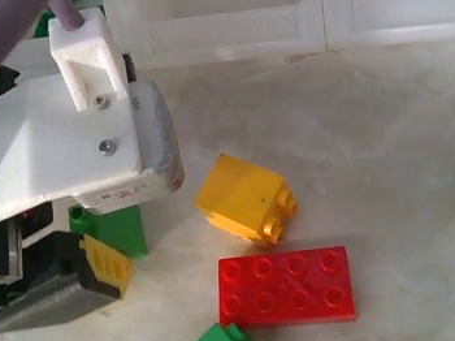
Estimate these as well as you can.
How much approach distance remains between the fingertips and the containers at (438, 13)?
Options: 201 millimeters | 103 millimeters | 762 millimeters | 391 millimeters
201 millimeters
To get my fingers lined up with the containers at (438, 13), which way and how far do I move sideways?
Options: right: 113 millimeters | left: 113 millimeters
right: 113 millimeters
